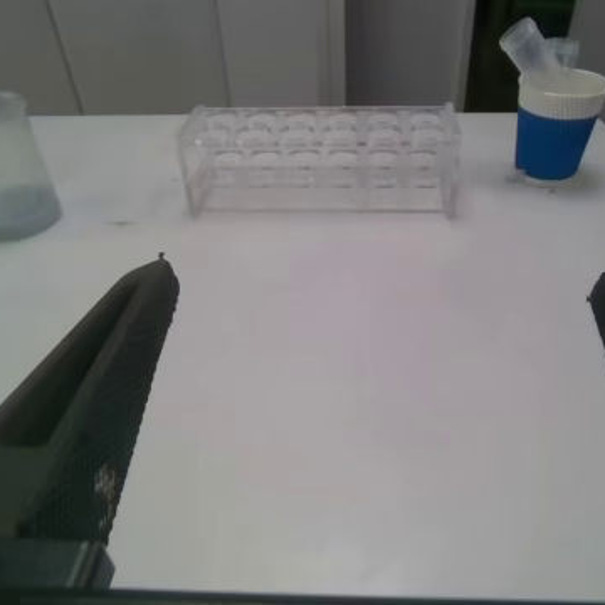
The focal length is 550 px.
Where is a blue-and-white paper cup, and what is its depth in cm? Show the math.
Pixel: (557, 115)
Opposite edges: (518, 124), (592, 128)
Size in pixels = √((592 - 518)² + (128 - 124)²) = 74 px
Actual size ≈ 6.4 cm
Depth = focal length · actual size / size in pixels = 550 · 6.4 / 74 = 47.6 cm
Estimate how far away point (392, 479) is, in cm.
29.0
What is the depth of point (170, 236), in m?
0.471
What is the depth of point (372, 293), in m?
0.405
